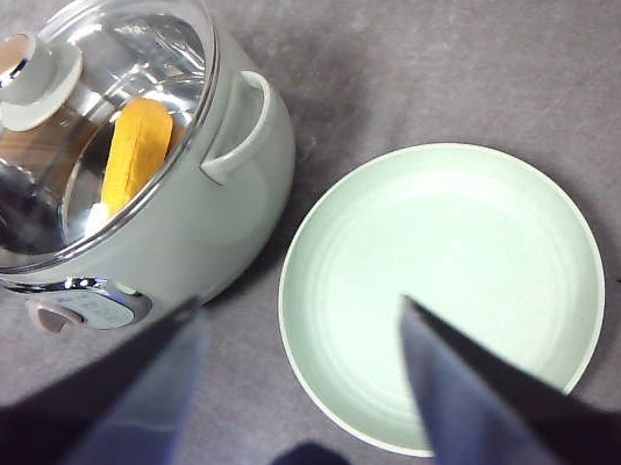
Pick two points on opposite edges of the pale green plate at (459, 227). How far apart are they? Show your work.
Real span: about 19.9 cm
Edges: (288, 358), (586, 223)
Apparent span = sqrt((586 - 288)^2 + (358 - 223)^2) = 327 px
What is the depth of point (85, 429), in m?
0.073
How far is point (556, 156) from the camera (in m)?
0.355
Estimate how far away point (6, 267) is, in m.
0.334
